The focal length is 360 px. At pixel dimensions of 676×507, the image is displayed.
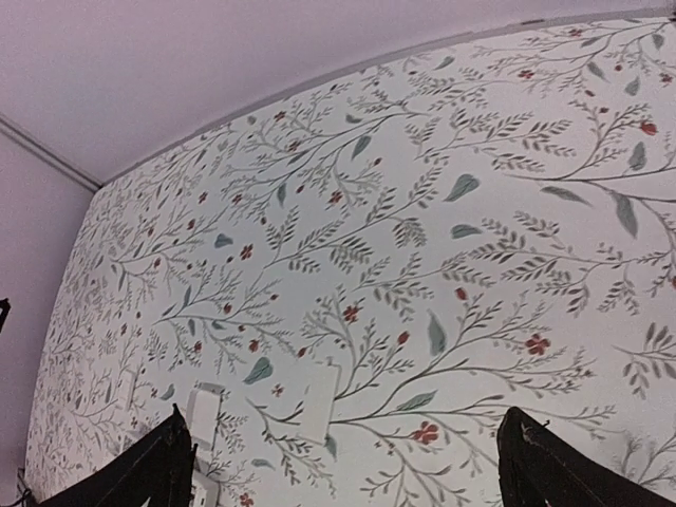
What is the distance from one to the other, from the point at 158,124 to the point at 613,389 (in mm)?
705

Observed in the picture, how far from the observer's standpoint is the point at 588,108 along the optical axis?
9.44 inches

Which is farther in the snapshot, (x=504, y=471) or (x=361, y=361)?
(x=361, y=361)

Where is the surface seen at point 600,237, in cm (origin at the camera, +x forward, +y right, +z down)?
(20.2, 17.7, -1.0)

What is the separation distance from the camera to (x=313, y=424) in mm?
247

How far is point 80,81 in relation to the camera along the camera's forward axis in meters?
0.470

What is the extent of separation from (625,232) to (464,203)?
0.411ft

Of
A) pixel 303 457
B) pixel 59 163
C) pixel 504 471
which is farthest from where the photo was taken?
pixel 59 163

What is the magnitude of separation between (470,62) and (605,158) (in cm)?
17.8

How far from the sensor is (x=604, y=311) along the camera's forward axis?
0.602 feet

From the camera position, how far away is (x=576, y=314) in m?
0.193

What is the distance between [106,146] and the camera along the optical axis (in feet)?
2.079

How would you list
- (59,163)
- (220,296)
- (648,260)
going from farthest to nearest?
1. (59,163)
2. (220,296)
3. (648,260)

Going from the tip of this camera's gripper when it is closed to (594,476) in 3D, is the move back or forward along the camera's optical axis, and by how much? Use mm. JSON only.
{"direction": "back", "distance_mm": 42}

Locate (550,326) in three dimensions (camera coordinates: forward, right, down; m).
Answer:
(0.198, 0.133, 0.048)

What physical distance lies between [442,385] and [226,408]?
0.623 ft

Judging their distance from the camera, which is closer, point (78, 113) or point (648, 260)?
point (648, 260)

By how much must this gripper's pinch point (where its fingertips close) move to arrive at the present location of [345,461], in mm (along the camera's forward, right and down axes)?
(131, 3, 94)

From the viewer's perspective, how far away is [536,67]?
28.3 centimetres

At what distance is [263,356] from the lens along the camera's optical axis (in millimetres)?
295

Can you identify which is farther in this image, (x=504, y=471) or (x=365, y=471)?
(x=365, y=471)

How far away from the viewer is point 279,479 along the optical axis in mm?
240

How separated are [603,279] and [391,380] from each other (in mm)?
159

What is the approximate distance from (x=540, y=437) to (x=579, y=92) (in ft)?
1.001

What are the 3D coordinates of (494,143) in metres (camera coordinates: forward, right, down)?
(0.272, 0.129, -0.090)

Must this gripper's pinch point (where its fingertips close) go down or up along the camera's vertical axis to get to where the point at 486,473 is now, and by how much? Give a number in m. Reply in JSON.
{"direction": "down", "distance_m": 0.083}

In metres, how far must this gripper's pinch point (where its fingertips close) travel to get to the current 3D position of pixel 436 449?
0.143
